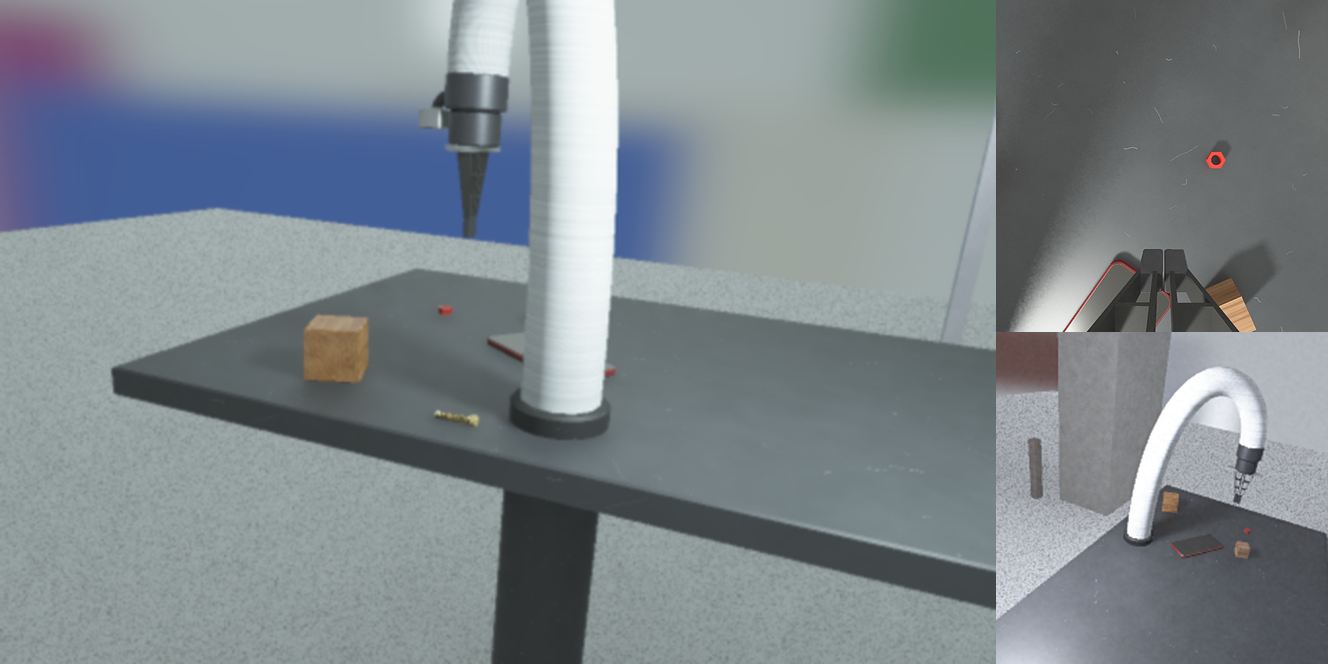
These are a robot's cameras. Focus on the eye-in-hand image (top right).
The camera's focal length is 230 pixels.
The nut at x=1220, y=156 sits 229 millimeters from the camera.
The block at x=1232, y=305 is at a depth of 207 millimeters.
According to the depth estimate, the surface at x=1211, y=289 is 235 millimeters from the camera.
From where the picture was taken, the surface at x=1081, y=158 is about 239 millimeters away.
